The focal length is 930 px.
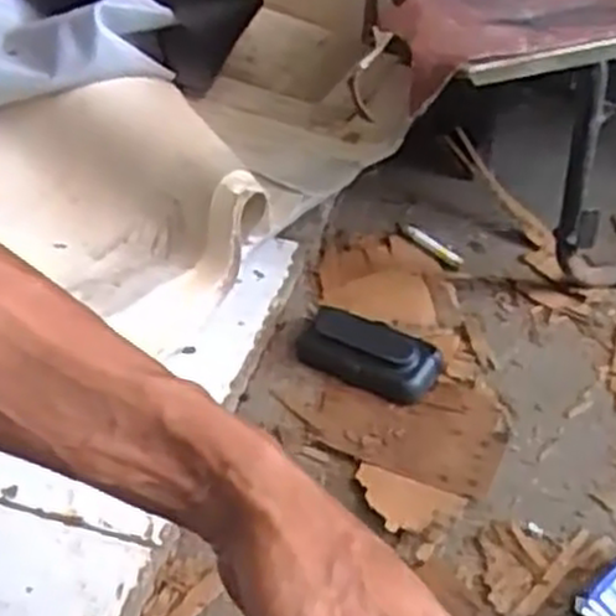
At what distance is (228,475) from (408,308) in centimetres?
40.1

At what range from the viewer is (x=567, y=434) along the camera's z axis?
654 mm

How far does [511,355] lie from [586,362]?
5.5 cm

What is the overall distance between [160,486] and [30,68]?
1.816ft

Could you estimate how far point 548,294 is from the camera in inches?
29.23

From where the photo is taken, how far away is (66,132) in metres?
0.803

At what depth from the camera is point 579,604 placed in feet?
1.798

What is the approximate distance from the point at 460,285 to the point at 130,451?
0.449m

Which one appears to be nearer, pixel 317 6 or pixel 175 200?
pixel 175 200

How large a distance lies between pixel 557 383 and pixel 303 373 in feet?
0.613

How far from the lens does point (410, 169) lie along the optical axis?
2.867ft

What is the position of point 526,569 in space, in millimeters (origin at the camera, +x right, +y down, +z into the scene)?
(134, 160, 578)

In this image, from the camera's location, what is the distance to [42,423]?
36.3 centimetres

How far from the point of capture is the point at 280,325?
737 mm

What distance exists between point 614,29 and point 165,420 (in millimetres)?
389

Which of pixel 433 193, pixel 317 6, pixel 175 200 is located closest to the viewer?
pixel 175 200

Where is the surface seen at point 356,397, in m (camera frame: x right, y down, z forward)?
(0.035, 0.065, 0.680)

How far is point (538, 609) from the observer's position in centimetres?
56.1

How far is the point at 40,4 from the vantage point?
86.3 centimetres

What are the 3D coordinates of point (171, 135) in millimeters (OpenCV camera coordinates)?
(-111, -140, 750)

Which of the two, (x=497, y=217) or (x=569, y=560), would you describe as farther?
(x=497, y=217)

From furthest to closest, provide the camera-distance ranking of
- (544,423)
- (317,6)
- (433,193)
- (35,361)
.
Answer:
(317,6) → (433,193) → (544,423) → (35,361)
